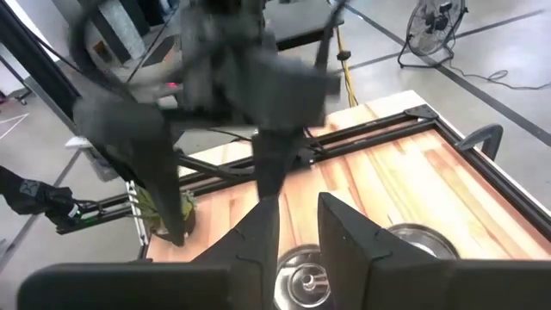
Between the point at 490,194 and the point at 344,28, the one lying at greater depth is the point at 344,28.
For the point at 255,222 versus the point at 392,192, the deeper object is the point at 392,192.
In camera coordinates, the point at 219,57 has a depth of 16.9 centimeters.
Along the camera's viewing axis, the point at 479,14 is 297.0 centimeters out.
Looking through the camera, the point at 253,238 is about 6.8 centimeters away.
